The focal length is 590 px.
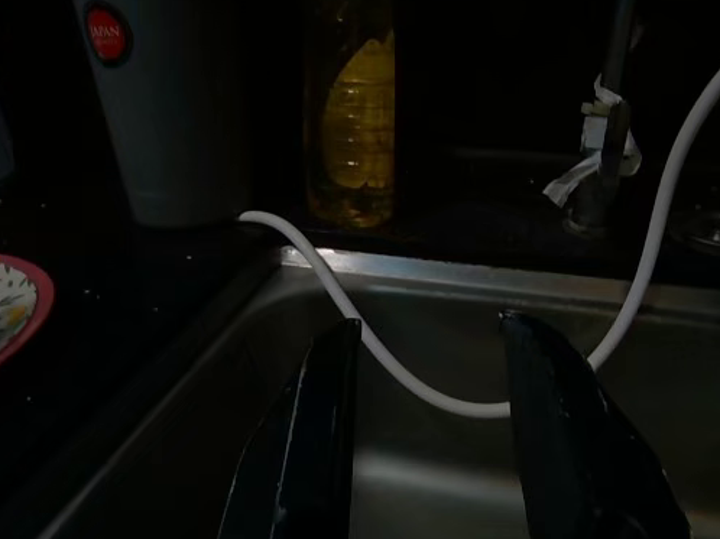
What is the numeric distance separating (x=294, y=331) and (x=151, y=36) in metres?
0.235

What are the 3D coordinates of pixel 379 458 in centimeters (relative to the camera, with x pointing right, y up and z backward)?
(1.6, -15.9, -50.1)

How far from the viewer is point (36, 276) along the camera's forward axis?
1.267 ft

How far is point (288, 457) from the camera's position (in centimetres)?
7.2

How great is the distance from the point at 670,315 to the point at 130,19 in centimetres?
42.4

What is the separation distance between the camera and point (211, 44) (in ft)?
1.408

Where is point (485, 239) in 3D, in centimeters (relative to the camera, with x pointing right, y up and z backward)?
(9.8, 2.4, -45.9)

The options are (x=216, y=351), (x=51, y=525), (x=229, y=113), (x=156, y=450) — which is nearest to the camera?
(x=51, y=525)

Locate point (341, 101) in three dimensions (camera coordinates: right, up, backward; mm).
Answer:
(-15, 131, -457)

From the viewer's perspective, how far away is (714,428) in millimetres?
418

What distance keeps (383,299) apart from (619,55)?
0.783ft

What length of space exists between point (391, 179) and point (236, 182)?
126 millimetres

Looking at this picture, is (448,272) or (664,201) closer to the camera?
(664,201)

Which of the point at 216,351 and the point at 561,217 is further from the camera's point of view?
the point at 561,217

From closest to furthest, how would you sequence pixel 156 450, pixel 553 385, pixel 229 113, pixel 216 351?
pixel 553 385 < pixel 156 450 < pixel 216 351 < pixel 229 113

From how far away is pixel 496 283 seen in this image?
0.430 m

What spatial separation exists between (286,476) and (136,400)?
0.292m

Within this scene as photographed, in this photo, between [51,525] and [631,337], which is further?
[631,337]

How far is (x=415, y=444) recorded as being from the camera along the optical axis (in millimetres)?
495

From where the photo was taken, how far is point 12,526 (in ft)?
0.861

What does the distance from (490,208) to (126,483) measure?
0.339 meters

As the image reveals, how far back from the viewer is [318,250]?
47.4 centimetres

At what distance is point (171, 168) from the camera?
0.457 m
